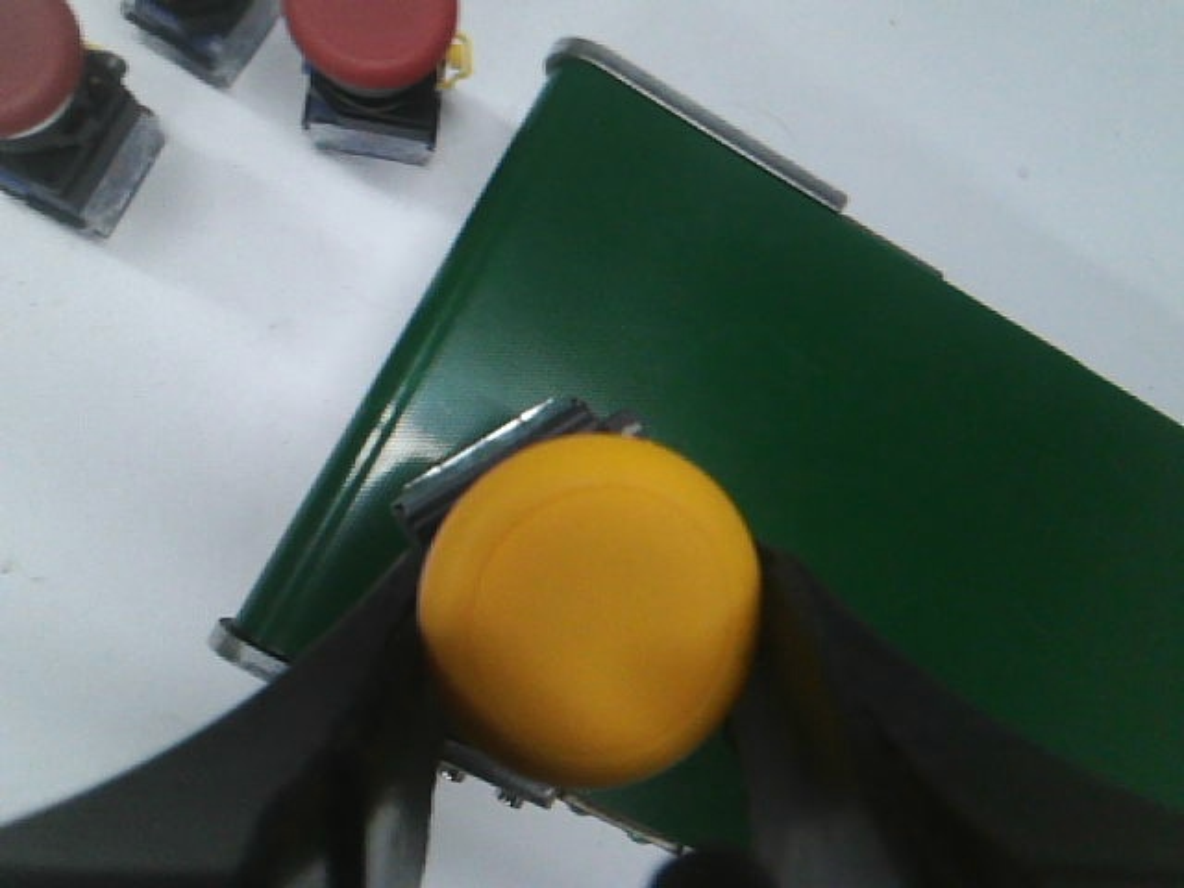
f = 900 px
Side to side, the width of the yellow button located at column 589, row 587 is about 40 millimeters.
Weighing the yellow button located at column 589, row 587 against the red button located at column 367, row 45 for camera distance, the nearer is the yellow button.
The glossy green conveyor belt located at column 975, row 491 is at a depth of 230 millimeters.
